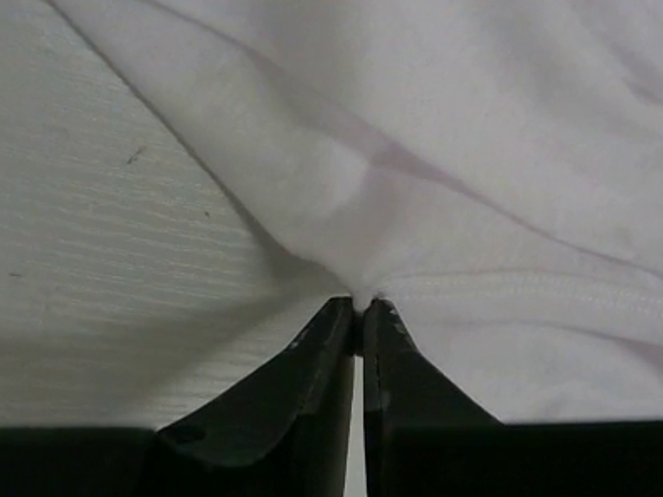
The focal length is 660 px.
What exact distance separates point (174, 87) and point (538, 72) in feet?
0.33

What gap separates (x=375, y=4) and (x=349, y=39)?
0.036ft

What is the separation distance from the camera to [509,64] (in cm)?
17.3

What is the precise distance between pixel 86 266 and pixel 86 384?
0.03 metres

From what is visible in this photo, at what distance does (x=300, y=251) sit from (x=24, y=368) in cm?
6.2

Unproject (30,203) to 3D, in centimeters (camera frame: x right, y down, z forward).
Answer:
(-5.6, -0.8, 12.6)

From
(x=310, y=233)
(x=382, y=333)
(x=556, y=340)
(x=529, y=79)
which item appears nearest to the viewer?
(x=382, y=333)

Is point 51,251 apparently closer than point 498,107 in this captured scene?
Yes

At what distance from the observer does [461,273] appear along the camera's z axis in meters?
0.18

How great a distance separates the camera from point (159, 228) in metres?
0.14

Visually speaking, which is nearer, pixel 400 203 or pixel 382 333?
pixel 382 333

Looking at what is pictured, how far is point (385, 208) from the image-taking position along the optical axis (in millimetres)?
163

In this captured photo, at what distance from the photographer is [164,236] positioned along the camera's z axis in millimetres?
139

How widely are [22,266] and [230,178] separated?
0.04 meters

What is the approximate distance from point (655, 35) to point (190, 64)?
14.5 centimetres

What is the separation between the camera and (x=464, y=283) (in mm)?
177

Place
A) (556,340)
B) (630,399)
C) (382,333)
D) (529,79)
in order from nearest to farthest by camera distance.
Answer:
(382,333)
(529,79)
(556,340)
(630,399)

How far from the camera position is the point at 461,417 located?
78 mm

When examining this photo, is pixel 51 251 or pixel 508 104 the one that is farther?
pixel 508 104

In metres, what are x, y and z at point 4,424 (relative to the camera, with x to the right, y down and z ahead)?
(-0.063, 0.034, 0.131)

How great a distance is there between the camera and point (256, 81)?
0.14 m

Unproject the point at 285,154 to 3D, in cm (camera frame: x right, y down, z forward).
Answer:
(-1.0, -2.1, 14.8)

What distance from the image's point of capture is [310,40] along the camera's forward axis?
0.481 ft
